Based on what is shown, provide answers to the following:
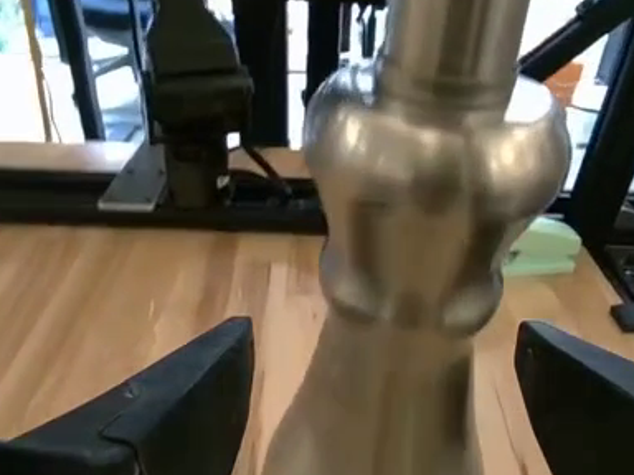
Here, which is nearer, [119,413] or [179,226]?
[119,413]

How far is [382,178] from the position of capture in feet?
0.247

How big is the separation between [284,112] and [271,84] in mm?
45

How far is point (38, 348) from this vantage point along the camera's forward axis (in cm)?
35.8

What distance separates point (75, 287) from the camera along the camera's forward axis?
1.352 ft

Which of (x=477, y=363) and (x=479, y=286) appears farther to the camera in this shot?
(x=477, y=363)

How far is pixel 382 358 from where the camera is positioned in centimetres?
8.4

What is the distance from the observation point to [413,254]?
78 millimetres

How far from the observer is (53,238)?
0.466 m

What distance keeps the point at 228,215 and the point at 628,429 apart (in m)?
0.435

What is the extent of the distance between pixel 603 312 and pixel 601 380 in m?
0.392

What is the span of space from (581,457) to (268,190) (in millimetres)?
451

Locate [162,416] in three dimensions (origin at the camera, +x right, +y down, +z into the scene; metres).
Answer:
(-0.019, 0.022, 0.066)

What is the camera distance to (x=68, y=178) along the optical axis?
0.515 meters

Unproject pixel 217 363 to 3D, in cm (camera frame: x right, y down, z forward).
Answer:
(-1.6, 2.0, 8.3)

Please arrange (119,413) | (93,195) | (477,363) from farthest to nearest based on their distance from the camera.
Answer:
(93,195) → (477,363) → (119,413)

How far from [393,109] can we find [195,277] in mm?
377

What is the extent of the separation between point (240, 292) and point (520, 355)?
333 millimetres

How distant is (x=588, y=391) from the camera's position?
0.078 meters

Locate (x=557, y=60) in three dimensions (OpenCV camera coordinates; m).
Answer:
(0.185, -0.137, 0.411)

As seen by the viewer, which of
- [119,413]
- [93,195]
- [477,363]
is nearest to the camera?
[119,413]

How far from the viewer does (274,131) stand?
2.624ft

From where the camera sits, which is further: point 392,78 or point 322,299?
point 322,299
